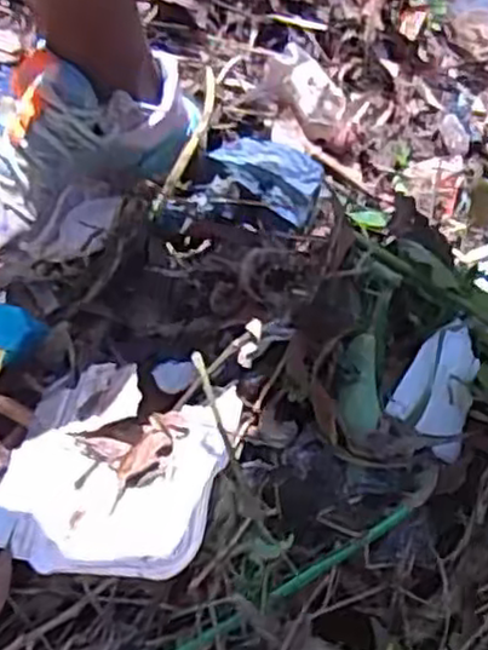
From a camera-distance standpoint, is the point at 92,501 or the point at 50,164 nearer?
the point at 92,501

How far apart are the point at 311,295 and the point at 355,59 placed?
44.9 cm

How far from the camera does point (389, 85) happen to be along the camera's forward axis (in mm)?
986

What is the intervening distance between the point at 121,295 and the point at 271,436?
20.6 cm

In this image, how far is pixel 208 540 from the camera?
520mm

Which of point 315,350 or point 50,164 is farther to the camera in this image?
point 50,164

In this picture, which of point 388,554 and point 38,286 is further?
point 38,286

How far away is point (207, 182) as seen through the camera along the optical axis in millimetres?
770

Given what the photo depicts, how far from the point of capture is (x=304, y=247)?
30.48 inches

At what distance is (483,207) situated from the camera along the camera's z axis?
913mm

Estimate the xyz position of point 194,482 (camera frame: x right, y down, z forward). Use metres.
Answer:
(-0.031, 0.104, 0.554)

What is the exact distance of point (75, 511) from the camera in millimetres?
572

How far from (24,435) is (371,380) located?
24.9 centimetres

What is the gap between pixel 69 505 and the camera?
1.874ft

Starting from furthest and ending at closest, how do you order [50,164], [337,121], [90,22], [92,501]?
[337,121] → [50,164] → [90,22] → [92,501]

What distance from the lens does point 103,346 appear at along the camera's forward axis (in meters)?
0.68

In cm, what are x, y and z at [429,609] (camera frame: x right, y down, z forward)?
(12.6, 19.4, 55.1)

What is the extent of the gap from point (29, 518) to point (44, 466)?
1.54 inches

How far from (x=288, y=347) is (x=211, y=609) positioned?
8.34 inches

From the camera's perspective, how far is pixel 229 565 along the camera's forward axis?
1.676 ft

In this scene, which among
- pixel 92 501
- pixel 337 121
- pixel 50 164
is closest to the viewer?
pixel 92 501

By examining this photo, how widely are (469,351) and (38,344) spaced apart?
1.061 ft

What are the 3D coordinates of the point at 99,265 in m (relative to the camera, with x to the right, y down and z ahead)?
(-0.117, -0.048, 0.712)
